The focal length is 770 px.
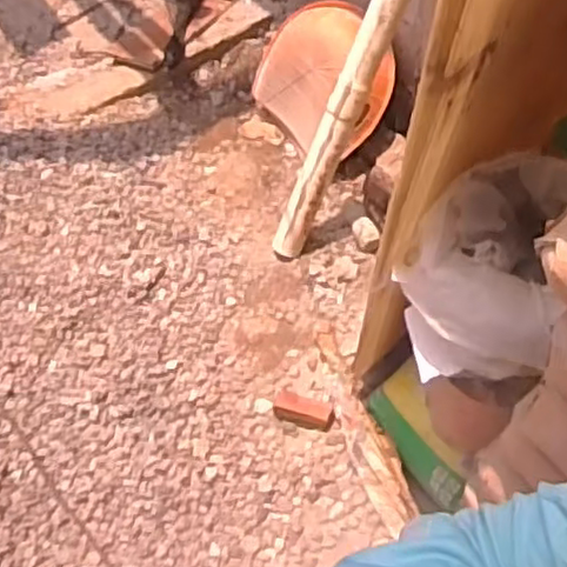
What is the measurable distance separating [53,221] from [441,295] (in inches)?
47.98

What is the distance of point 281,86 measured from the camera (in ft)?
7.189

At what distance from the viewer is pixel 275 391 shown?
70.24 inches

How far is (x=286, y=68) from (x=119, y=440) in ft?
3.669

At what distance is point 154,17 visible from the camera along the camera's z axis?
2676mm

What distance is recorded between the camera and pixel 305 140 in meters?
2.160

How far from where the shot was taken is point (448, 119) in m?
0.852

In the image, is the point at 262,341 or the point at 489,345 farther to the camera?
the point at 262,341

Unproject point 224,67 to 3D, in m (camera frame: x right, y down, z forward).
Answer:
(-0.195, -0.722, 2.564)

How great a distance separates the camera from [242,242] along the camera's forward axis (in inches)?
81.42

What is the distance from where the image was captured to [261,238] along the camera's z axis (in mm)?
2065

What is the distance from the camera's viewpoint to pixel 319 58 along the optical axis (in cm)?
201.9

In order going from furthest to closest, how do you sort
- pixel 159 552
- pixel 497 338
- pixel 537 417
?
pixel 159 552
pixel 497 338
pixel 537 417

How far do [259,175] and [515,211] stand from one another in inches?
46.54

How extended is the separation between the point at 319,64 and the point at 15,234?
2.861 ft

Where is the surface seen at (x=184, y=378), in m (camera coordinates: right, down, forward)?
(-0.217, 0.209, 1.764)

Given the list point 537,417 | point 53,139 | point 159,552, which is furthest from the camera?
point 53,139

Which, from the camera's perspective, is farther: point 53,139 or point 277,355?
point 53,139

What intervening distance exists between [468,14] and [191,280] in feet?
4.378

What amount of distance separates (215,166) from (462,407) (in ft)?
4.042

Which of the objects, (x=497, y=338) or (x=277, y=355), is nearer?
(x=497, y=338)

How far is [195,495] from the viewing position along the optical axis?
1.590 metres

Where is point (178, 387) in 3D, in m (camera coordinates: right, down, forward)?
(-0.227, 0.227, 1.743)
